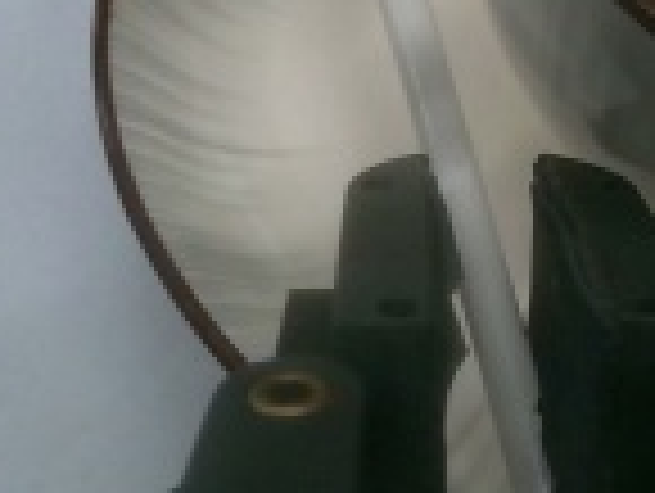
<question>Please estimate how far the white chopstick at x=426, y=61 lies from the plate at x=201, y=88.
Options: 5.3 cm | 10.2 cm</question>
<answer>5.3 cm</answer>
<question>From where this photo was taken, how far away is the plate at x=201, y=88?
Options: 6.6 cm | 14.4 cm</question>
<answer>14.4 cm</answer>
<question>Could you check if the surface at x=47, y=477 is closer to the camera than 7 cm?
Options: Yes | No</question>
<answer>No</answer>
